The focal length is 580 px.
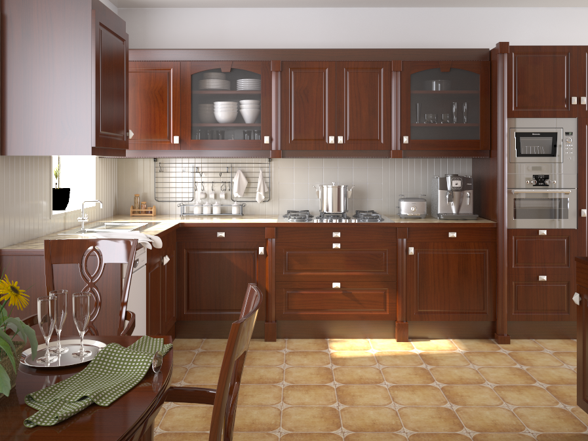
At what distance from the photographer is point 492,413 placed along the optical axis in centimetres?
293

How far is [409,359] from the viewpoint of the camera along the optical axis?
3.69m

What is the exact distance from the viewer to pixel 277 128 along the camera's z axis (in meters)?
4.04

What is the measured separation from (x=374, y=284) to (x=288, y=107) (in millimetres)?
1373

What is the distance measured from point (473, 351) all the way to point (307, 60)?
2249 millimetres

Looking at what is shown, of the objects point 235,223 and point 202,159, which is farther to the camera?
point 202,159

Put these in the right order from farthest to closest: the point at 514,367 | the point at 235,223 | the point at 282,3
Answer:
the point at 282,3 → the point at 235,223 → the point at 514,367

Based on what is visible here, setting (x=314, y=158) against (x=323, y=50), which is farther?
(x=314, y=158)

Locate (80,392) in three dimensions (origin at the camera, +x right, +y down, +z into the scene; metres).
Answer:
(-0.42, 0.34, 1.19)

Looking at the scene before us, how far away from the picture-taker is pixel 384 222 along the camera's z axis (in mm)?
3972

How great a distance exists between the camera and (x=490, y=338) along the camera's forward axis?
4102 millimetres

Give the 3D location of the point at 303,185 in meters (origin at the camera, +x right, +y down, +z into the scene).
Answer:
(0.08, -0.28, 4.56)

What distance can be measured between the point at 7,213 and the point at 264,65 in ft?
6.49

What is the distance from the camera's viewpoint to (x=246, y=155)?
4.10 metres

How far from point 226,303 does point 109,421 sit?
299 centimetres

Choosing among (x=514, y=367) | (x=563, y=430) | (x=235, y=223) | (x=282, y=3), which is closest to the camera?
(x=563, y=430)

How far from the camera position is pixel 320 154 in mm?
4094

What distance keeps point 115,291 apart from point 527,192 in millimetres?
2755

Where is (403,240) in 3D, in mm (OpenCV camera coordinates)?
(748, 132, 3990)

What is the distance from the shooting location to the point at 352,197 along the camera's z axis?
4571mm

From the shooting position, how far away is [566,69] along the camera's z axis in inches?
153

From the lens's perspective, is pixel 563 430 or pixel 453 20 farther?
pixel 453 20

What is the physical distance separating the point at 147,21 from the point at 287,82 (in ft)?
4.34
